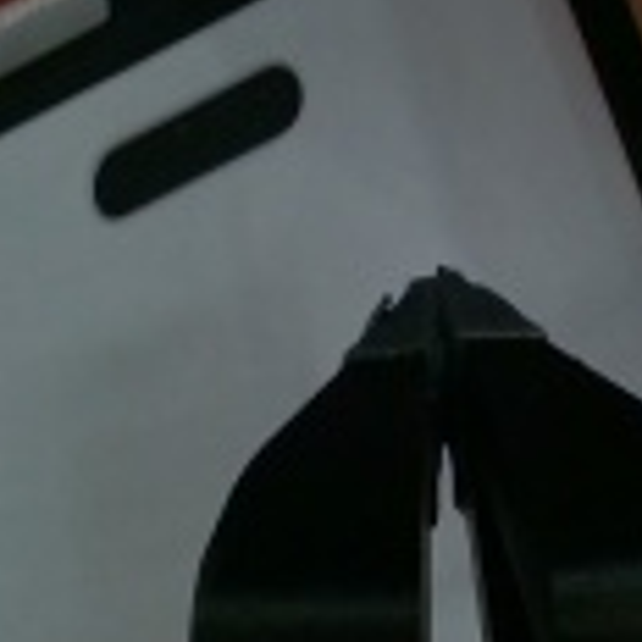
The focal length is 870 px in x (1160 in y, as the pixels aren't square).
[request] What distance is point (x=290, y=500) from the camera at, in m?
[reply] 0.085 m
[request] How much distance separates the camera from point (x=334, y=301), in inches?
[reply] 11.2 in
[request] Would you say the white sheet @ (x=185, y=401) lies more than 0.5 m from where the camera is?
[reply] no
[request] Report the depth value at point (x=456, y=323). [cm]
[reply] 12.0 cm
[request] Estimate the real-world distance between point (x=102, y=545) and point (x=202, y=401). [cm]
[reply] 4.6 cm
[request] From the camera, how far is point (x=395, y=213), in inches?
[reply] 11.3 in
